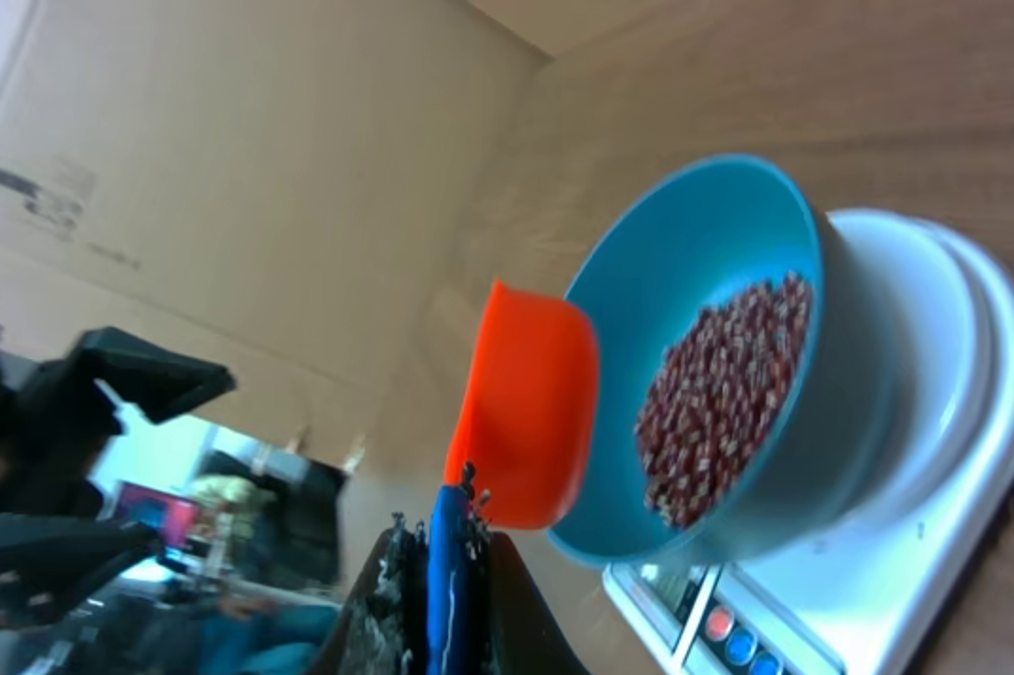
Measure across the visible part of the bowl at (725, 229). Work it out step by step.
Physical size ≈ 14.6 cm
Opposite edges: (715, 563), (744, 156)
Size in the image = √((744 − 715)² + (563 − 156)²) = 408 px
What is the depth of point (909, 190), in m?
0.280
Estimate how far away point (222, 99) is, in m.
0.875
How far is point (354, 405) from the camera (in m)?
1.066
